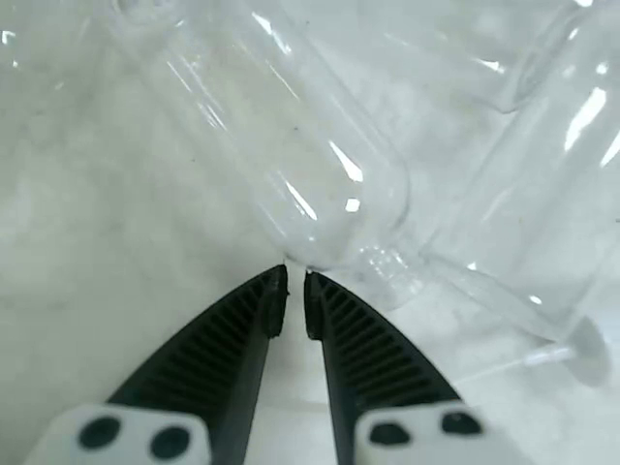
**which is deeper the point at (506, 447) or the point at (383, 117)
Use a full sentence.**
Given the point at (506, 447) and the point at (383, 117), the farther one from the lens is the point at (383, 117).

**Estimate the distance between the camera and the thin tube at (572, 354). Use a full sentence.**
The z-distance from the camera to the thin tube at (572, 354) is 140 mm.

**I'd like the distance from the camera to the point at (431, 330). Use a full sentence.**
The point at (431, 330) has a depth from the camera of 141 mm.

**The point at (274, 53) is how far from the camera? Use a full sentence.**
The camera is separated from the point at (274, 53) by 148 mm.

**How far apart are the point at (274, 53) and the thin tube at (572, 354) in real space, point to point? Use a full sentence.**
The 3D distance between the point at (274, 53) and the thin tube at (572, 354) comes to 138 mm.

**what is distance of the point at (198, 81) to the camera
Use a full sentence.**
Measured from the camera, the point at (198, 81) is 147 mm away.

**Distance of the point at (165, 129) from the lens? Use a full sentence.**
The point at (165, 129) lies at roughly 146 mm from the camera.

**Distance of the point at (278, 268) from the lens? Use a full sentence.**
The point at (278, 268) appears at a camera distance of 134 mm.

